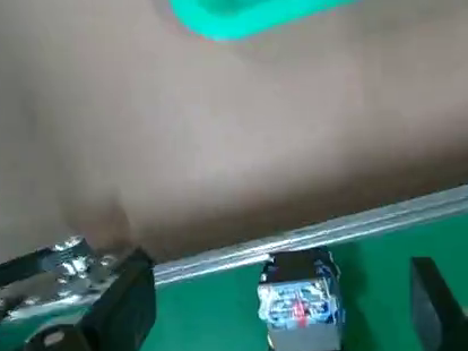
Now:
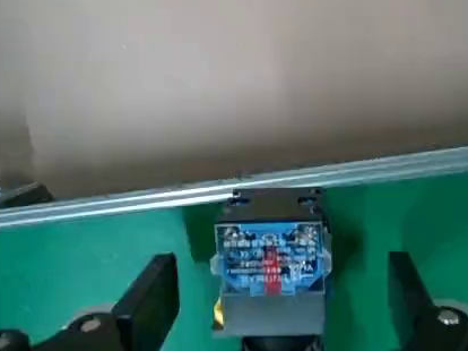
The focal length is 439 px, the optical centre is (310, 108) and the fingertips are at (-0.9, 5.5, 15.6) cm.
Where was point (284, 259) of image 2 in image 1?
[305, 305]
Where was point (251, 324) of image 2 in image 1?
[291, 347]
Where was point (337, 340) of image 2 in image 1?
[357, 347]
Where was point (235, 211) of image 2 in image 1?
[269, 275]
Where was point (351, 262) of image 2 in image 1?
[359, 291]
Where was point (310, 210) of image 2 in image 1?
[319, 268]
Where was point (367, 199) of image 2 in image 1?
[366, 248]
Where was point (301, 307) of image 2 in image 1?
[322, 334]
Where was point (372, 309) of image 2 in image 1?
[381, 322]
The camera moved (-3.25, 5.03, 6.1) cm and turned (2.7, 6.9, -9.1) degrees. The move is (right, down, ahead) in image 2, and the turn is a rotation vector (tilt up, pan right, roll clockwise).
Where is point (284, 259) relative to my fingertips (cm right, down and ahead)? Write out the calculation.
Same point in image 1: (305, 305)
Lens distortion: small
With the camera's turn undone = (305, 305) rotated by (-2.7, -6.9, 9.1) degrees = (217, 325)
Shift in x = 217 - 284 = -67 px
Pixels from centre = 217 - 310 = -93 px
Depth = (focal length × move right - pixels from centre × move ahead) / shift = (439 × (-3.25) - (-93) × 6.1) / (-67) = (-1426.75 - (-567.3)) / (-67) = -859.45 / (-67) = 12.8 cm
Right of the camera = (x - centre x) × depth / focal length = (284 - 310) × 12.8 / 439 = -0.8 cm
Down from the camera = (y - centre y) × depth / focal length = (259 - 108) × 12.8 / 439 = 4.4 cm
Offset = (right, down, depth) - fingertips = (-0.8, 4.4, 12.8) - (-0.9, 5.5, 15.6) = (0.1, -1.1, -2.8) cm
Between the fingers? maybe
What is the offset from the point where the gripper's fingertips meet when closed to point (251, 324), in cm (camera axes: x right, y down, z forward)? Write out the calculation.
Same point in image 1: (291, 347)
Lens distortion: small
With the camera's turn undone = (291, 347) rotated by (-2.7, -6.9, 9.1) degrees = (195, 369)
Shift in x = 195 - 251 = -56 px
Pixels from centre = 195 - 310 = -115 px
Depth = (focal length × move right - pixels from centre × move ahead) / shift = (439 × (-3.25) - (-115) × 6.1) / (-56) = (-1426.75 - (-701.5)) / (-56) = -725.25 / (-56) = 13.0 cm
Right of the camera = (x - centre x) × depth / focal length = (251 - 310) × 13.0 / 439 = -1.7 cm
Down from the camera = (y - centre y) × depth / focal length = (324 - 108) × 13.0 / 439 = 6.4 cm
Offset = (right, down, depth) - fingertips = (-1.7, 6.4, 13.0) - (-0.9, 5.5, 15.6) = (-0.8, 0.9, -2.6) cm
Between the fingers? maybe
